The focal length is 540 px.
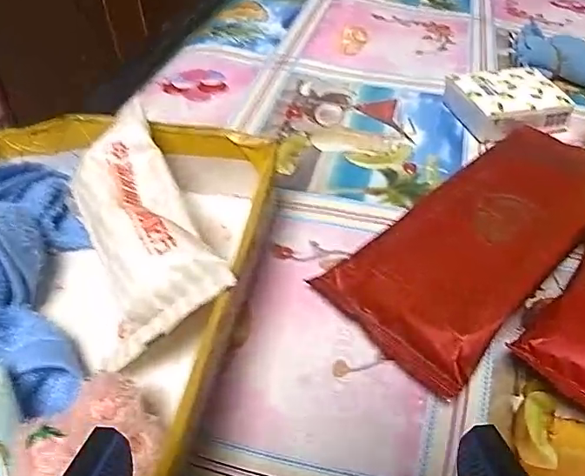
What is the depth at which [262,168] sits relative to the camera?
265mm

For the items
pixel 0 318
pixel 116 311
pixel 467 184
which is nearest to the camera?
pixel 0 318

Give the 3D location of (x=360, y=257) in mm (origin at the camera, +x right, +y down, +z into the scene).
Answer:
(30, 8, 241)

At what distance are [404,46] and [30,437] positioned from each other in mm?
387

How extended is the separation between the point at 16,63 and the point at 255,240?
1660 millimetres

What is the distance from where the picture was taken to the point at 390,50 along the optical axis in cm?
41.1

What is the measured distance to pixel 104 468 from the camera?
92 millimetres

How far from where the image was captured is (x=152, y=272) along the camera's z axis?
0.662 feet

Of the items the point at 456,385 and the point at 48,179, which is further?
the point at 48,179

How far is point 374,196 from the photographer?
28.9cm

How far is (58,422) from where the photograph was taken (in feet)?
0.549

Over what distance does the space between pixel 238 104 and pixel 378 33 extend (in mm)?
158

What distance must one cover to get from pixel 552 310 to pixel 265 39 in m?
0.316

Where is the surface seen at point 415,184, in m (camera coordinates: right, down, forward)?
(0.069, -0.030, 0.294)

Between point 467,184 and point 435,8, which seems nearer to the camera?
point 467,184

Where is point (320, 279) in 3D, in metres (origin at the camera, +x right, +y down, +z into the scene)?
(0.012, 0.019, 0.241)

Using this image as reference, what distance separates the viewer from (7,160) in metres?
0.300

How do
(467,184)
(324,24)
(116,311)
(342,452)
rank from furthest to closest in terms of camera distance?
1. (324,24)
2. (467,184)
3. (116,311)
4. (342,452)

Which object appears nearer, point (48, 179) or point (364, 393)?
point (364, 393)

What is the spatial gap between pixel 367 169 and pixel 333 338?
117 millimetres

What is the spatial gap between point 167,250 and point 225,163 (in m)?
0.082

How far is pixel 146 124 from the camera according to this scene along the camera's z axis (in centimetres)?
25.2

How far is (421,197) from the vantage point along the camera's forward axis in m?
0.287
